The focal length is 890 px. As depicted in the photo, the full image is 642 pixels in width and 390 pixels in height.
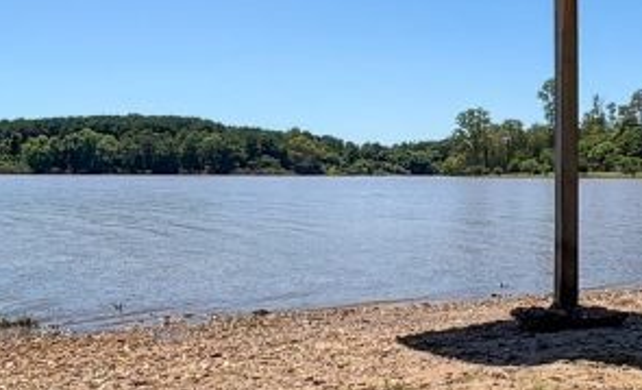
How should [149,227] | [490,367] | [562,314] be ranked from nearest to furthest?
[490,367]
[562,314]
[149,227]

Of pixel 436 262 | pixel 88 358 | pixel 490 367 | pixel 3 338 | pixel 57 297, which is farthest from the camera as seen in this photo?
pixel 436 262

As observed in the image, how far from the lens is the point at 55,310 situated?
656 inches

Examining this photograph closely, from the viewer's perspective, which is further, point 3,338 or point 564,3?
point 3,338

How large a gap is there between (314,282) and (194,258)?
6.64 m

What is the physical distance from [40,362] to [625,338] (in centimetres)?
647

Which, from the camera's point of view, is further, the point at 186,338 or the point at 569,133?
the point at 186,338

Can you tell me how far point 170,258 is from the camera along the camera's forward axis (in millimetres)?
26042

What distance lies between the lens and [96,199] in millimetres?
66054

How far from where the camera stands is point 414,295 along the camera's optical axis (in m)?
17.9

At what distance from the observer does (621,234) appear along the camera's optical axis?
3247 cm

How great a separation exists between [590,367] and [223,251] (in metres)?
21.7

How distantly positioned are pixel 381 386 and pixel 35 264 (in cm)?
1931

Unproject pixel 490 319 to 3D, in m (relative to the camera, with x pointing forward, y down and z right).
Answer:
(11.37, 1.58, 2.18)

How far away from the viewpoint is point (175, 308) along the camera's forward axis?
55.1ft

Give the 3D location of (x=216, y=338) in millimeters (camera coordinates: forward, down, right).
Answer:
(11815, 1852, -1340)

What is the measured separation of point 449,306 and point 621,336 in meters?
6.36

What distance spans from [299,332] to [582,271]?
11072mm

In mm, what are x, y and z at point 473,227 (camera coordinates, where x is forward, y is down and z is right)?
(38103, 1394, 6607)

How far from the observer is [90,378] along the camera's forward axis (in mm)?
9129

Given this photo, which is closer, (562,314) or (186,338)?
(562,314)

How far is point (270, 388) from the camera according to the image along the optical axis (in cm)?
749

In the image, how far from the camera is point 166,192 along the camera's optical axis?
7990 cm
